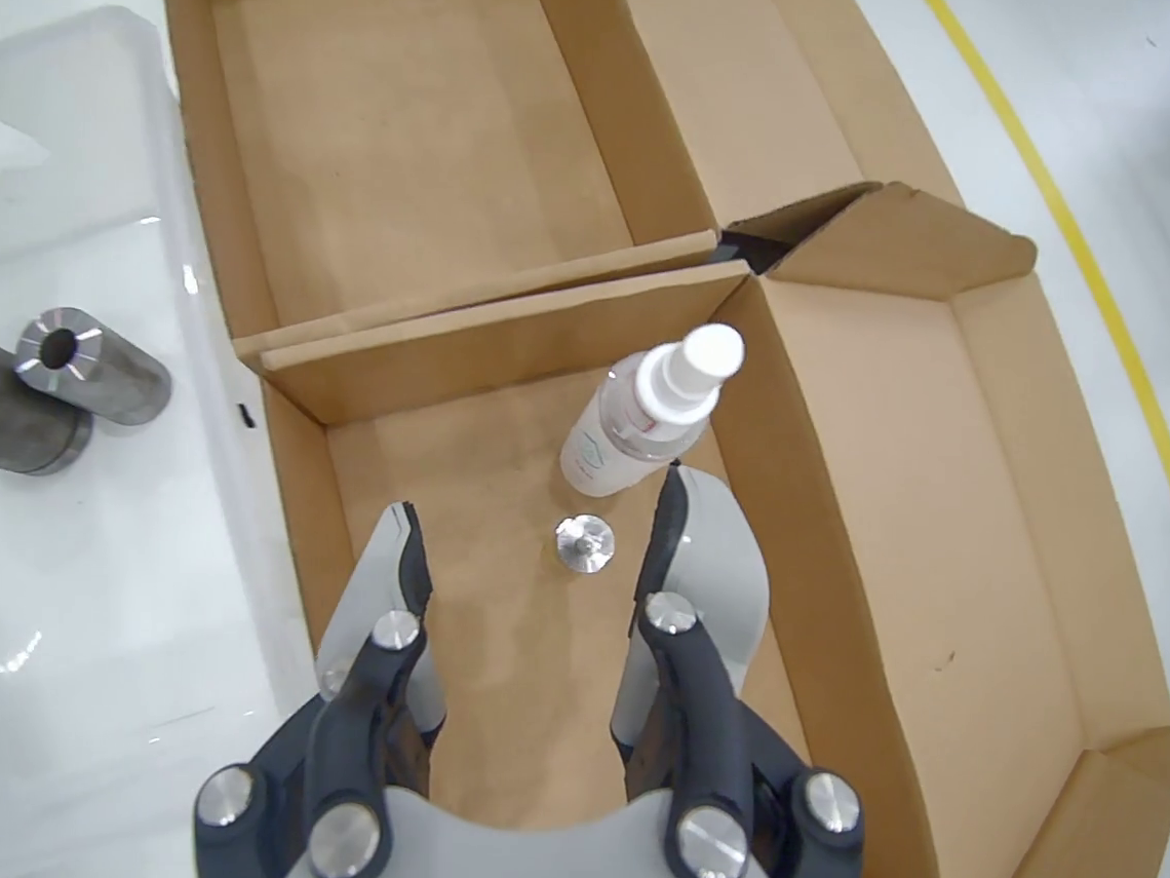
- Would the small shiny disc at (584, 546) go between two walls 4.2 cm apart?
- yep
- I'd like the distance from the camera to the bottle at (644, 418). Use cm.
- ~15.5 cm
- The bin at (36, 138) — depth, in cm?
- ~19.6 cm
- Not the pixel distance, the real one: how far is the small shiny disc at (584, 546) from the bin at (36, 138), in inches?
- ~12.4 in
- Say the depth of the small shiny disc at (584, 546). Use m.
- ~0.244 m
